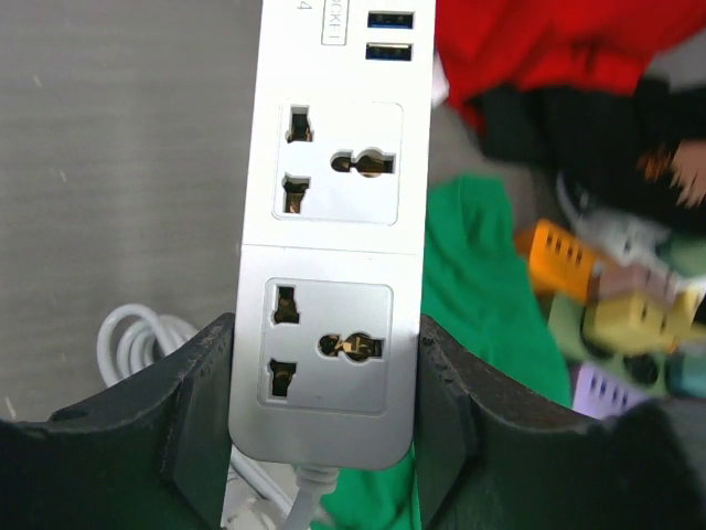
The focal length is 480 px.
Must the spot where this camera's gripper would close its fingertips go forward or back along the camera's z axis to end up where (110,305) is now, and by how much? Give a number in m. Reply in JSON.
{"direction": "forward", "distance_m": 0.135}

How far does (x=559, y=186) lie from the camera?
0.452 metres

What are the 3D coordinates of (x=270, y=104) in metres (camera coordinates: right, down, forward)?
(-0.022, -0.043, 0.128)

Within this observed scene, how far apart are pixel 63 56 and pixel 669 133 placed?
1.727 feet

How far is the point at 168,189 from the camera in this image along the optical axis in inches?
12.54

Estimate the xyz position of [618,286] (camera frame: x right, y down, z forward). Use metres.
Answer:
(0.199, 0.016, 0.367)

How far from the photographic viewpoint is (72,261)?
0.928ft

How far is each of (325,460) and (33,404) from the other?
0.722 feet

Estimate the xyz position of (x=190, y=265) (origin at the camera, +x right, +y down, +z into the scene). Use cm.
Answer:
(-10.7, 0.0, 30.9)

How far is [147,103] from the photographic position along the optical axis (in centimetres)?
33.2

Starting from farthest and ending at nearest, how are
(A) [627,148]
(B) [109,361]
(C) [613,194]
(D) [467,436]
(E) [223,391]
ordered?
1. (A) [627,148]
2. (C) [613,194]
3. (B) [109,361]
4. (E) [223,391]
5. (D) [467,436]

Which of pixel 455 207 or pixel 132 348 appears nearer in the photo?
pixel 132 348

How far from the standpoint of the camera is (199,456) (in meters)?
0.100

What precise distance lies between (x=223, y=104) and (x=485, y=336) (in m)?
0.255

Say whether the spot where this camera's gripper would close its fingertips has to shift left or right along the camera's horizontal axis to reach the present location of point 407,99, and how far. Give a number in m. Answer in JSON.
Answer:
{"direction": "right", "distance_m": 0.025}

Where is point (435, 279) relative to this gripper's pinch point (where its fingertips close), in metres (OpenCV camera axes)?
(0.068, -0.008, 0.188)

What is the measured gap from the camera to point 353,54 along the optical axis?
12.9 centimetres

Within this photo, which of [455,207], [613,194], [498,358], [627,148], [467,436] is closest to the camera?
[467,436]

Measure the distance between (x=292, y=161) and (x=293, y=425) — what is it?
0.068 meters

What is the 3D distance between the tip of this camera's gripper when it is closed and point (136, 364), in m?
0.181

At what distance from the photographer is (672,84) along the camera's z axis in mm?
575

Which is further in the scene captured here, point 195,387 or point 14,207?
point 14,207

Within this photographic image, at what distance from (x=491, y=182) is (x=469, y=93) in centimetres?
6.7

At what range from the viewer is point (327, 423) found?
0.119 metres

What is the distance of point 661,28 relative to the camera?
0.465 metres

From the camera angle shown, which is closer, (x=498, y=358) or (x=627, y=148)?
(x=498, y=358)

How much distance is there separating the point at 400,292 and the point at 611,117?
1.402 feet
